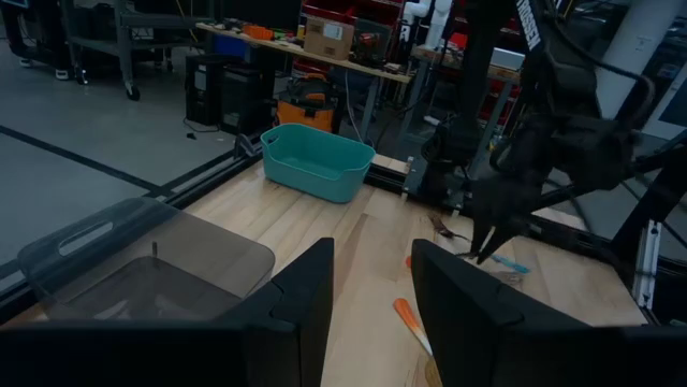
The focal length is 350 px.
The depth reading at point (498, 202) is 0.44m.
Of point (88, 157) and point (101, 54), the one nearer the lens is point (88, 157).
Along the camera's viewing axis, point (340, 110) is 2.82m out.
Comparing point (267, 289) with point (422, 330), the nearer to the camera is point (267, 289).
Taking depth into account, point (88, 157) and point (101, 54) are 1.65m apart.
